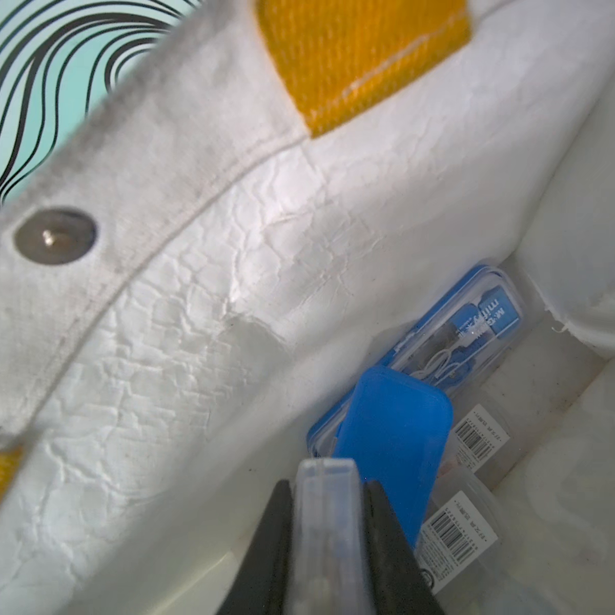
right shift needed to reach the barcode label at (x=455, y=532)?

Yes

Please report the distance between the lens and the barcode label at (x=455, y=532). Give it in centimeters.

About 16.0cm

